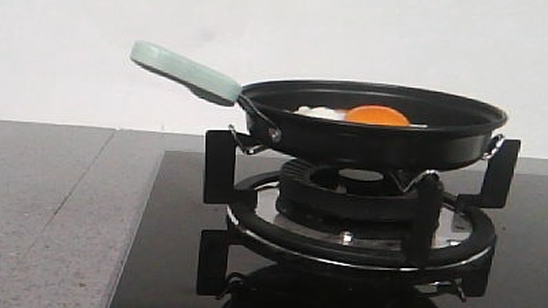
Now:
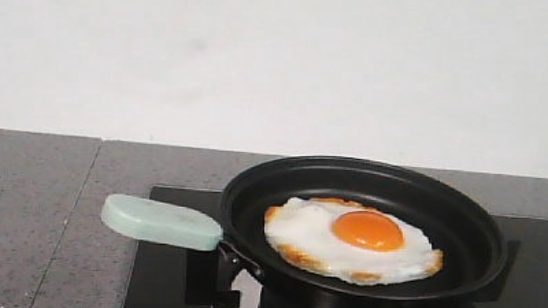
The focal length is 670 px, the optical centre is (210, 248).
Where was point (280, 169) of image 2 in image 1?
[290, 89]
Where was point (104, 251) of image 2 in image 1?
[122, 188]
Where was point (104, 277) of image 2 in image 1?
[123, 202]
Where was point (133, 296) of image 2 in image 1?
[152, 211]
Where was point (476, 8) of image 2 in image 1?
out of view
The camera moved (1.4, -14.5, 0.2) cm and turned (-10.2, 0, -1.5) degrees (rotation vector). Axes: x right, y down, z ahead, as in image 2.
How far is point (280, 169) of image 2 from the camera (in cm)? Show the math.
Same point in image 1: (290, 89)
Lens distortion: small
With the camera's turn undone = (290, 89) rotated by (10.2, 0, 1.5) degrees = (301, -42)
Shift in y = -42 − 169 = -211 px
Pixels from centre = -42 − 248 = -290 px
Depth = (focal length × move down − pixels from centre × move ahead) / shift = (670 × (-14.5) − (-290) × 0.2) / (-211) = (-9715 − (-58)) / (-211) = -9657 / (-211) = 45.8 cm
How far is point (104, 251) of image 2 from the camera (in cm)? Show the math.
Same point in image 1: (122, 188)
Lens distortion: small
With the camera's turn undone = (122, 188) rotated by (10.2, 0, 1.5) degrees = (122, 62)
Shift in y = 62 − 251 = -189 px
Pixels from centre = 62 − 248 = -186 px
Depth = (focal length × move down − pixels from centre × move ahead) / shift = (670 × (-14.5) − (-186) × 0.2) / (-189) = (-9715 − (-37.2)) / (-189) = -9677.8 / (-189) = 51.2 cm
